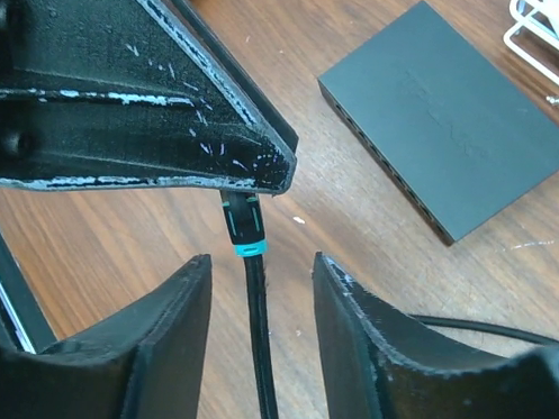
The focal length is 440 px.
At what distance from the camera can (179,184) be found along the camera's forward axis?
0.391 feet

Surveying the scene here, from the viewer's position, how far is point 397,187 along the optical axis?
13.19 inches

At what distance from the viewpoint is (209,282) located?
138 millimetres

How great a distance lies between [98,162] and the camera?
11.2 cm

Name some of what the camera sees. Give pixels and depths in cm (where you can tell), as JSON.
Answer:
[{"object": "cable", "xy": [263, 383]}, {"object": "plug", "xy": [242, 217], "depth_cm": 14.0}, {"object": "switch", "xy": [452, 119], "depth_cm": 31.2}]

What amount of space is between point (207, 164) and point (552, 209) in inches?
11.03

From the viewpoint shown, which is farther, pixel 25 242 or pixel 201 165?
pixel 25 242

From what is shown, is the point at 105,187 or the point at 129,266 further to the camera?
the point at 129,266

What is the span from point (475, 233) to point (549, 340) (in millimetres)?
82

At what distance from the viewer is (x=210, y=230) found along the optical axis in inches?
14.29

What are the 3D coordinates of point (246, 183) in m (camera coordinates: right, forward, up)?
(-0.009, 0.123, 0.007)

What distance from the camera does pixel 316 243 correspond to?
0.34 m

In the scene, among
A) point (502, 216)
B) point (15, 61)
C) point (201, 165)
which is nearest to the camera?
point (15, 61)

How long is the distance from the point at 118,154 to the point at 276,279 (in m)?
0.24

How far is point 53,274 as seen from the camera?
0.39m

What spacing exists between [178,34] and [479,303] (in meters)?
0.28

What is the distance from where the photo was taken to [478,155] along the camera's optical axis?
30.2 cm

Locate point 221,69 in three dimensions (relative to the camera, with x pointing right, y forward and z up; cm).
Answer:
(-1.4, 10.7, 3.4)
